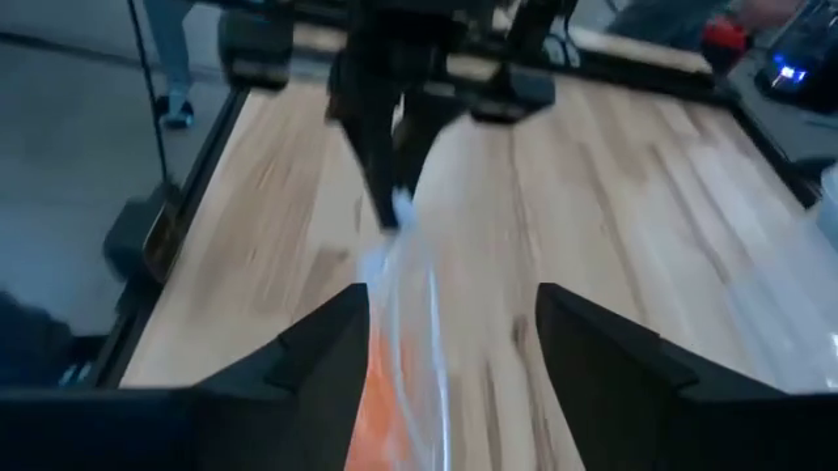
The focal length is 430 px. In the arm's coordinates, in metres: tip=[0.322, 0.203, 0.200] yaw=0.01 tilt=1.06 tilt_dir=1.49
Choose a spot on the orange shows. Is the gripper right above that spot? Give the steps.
Orange shows: pixel (380, 391)
Where the gripper would land: below the picture
Gap right in the picture ≈ -0.005 m
Gap up in the picture ≈ 0.051 m
Picture right, in the arm's axes = (cos(yaw), sin(yaw)) = (cos(0.01), sin(0.01)) = (1.000, 0.010)
Picture up, in the arm's axes = (-sin(yaw), cos(yaw)) = (-0.010, 1.000)
Move = gap right · picture right + gap up · picture up = -0.005 · (1.000, 0.010) + 0.051 · (-0.010, 1.000) = (-0.006, 0.051) m
New position = tip + move = (0.322, 0.203) + (-0.006, 0.051) = (0.316, 0.254) m
Length of the move = √((-0.006)² + 0.051²) = 0.051 m
Lined up (within 0.02 m)? 0.051 ≥ 0.02, so no
